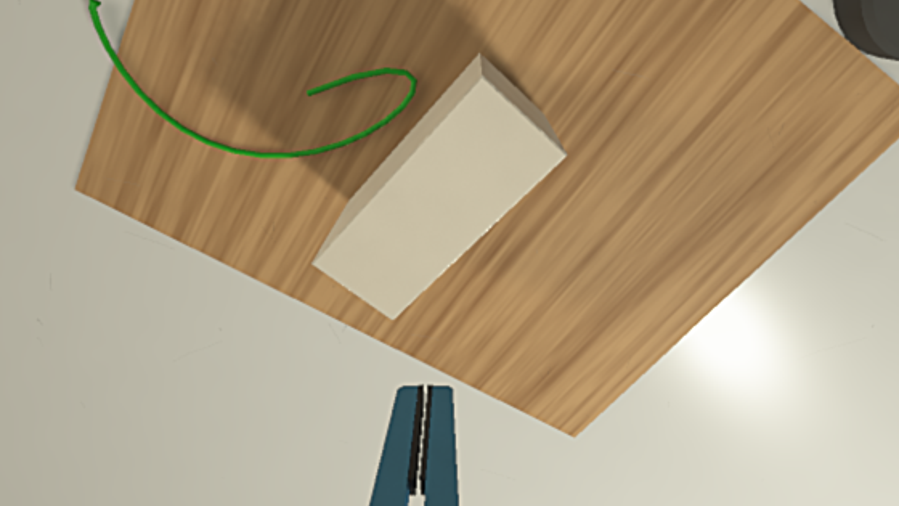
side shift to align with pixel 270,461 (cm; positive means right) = -15.4
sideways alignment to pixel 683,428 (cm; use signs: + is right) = 18.2
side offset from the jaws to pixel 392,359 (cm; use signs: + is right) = -4.3
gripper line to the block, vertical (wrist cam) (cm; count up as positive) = 0.6
